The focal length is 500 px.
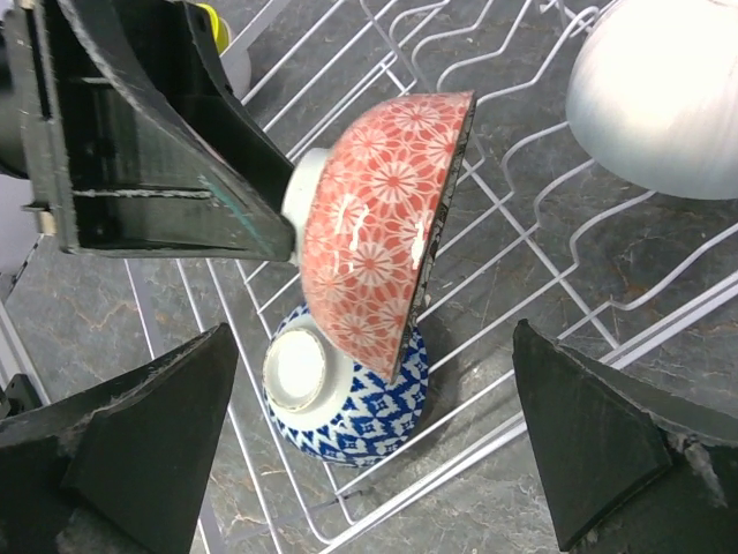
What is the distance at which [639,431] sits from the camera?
76mm

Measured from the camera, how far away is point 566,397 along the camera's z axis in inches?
4.17

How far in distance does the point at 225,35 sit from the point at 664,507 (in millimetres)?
495

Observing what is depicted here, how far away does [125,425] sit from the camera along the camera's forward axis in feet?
0.279

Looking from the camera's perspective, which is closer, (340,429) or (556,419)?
(556,419)

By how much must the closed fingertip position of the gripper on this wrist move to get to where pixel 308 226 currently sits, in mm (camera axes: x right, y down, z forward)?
(-22, -34, 19)

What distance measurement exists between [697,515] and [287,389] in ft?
0.809

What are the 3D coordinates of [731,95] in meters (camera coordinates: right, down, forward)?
(0.136, -0.068, 0.183)

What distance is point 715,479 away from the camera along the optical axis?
6.0 centimetres

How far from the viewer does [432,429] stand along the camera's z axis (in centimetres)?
30.4

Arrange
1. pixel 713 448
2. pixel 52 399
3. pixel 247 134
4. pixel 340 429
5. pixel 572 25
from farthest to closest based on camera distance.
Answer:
pixel 52 399 → pixel 572 25 → pixel 340 429 → pixel 247 134 → pixel 713 448

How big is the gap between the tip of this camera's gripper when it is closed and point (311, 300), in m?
0.037

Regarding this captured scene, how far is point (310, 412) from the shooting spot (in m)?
0.283

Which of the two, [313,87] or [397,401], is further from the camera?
[313,87]

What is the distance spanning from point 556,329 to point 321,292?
0.183 metres

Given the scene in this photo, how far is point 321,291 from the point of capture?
0.168 meters

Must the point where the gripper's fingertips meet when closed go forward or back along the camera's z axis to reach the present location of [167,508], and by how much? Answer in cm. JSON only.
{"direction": "back", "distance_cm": 4.8}

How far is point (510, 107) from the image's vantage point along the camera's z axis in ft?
1.138

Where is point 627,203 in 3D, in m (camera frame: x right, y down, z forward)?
(0.154, -0.043, 0.291)

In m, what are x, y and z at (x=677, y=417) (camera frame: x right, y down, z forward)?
(0.049, 0.022, 0.077)

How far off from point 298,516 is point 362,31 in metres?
0.390

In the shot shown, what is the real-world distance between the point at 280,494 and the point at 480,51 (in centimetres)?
36.2

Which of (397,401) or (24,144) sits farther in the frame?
(397,401)

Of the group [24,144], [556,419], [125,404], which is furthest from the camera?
[24,144]

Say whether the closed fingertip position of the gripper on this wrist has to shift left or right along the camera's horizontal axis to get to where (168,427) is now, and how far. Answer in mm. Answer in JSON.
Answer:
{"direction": "left", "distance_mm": 42}

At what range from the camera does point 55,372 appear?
0.561 metres

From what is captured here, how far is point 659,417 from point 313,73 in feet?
1.464
